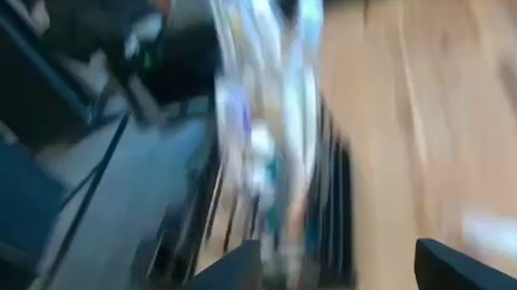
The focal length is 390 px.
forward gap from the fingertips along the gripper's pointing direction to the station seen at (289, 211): 12.5 centimeters
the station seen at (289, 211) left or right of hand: Left
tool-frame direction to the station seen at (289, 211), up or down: Down
